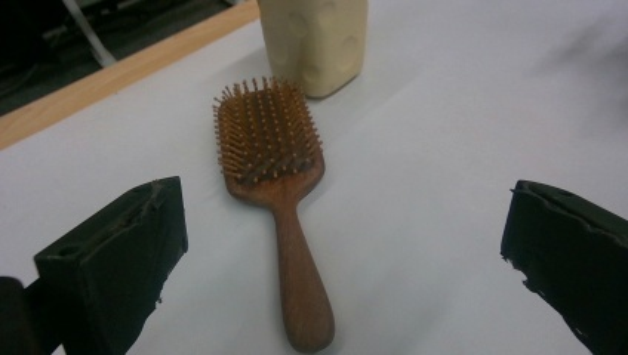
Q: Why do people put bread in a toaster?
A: To brown and crisp it
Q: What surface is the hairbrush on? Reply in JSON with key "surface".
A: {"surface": "white tabletop"}
Q: camera to the surface at x=76, y=129 distance pls
Report lengths in cm. Reply in plain English.
A: Relative to the camera, the surface at x=76, y=129 sits at a depth of 33 cm.
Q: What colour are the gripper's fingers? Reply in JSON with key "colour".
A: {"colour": "black"}
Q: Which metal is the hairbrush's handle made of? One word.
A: Wood
Q: Next, the distance between the surface at x=610, y=138 and the surface at x=313, y=240. Report lengths in cm. Reply in plain English.
A: From the surface at x=610, y=138 to the surface at x=313, y=240 it is 28 cm.
